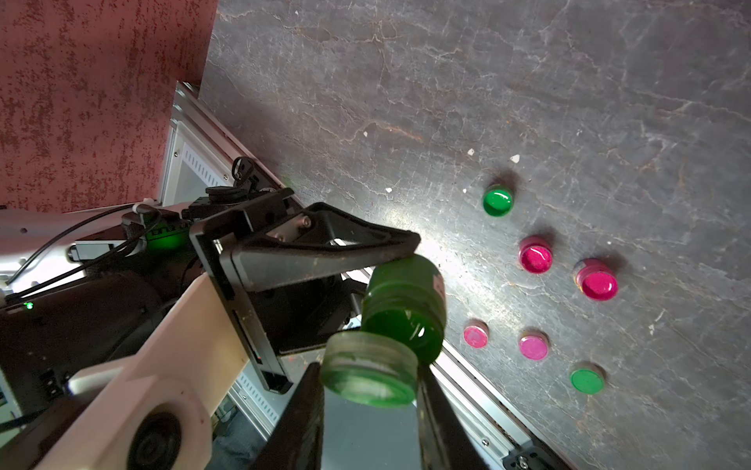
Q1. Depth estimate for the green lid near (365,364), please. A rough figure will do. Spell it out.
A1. Eighty-one millimetres

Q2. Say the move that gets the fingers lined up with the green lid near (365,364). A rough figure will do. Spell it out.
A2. Left two millimetres and up seventeen millimetres

